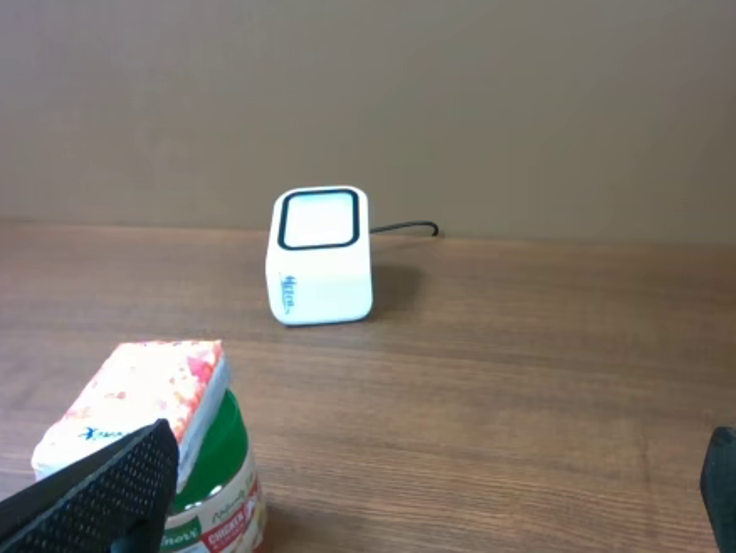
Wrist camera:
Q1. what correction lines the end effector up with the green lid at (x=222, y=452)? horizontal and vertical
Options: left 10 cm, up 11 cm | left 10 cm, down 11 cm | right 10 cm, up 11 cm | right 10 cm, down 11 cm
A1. left 10 cm, down 11 cm

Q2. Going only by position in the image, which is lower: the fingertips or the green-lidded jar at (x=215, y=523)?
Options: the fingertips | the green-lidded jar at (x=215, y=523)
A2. the green-lidded jar at (x=215, y=523)

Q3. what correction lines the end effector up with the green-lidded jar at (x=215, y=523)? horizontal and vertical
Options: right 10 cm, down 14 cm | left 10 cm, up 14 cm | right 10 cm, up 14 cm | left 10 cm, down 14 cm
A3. left 10 cm, down 14 cm

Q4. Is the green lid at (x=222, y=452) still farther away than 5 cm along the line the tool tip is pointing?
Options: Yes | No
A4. Yes

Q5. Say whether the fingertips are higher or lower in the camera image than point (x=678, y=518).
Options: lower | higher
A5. higher

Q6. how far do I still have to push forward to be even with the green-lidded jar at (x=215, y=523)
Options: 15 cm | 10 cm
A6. 10 cm

